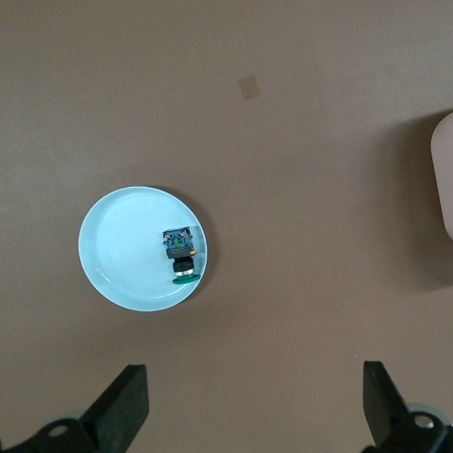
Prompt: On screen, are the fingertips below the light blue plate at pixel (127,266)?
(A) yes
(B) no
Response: (A) yes

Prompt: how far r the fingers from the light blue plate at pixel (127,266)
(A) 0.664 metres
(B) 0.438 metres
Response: (B) 0.438 metres

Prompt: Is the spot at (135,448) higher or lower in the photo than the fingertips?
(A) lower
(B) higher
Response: (A) lower

